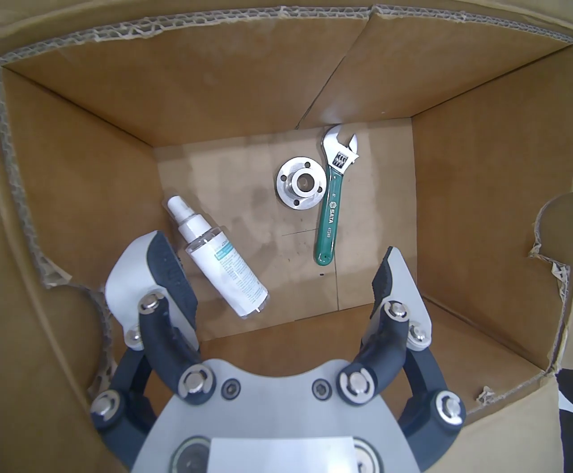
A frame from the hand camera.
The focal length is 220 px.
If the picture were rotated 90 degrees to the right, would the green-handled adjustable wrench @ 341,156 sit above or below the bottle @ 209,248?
Below.

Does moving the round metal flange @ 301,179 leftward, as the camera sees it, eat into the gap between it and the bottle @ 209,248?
Yes.

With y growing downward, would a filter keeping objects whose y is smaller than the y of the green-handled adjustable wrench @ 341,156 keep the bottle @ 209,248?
No.

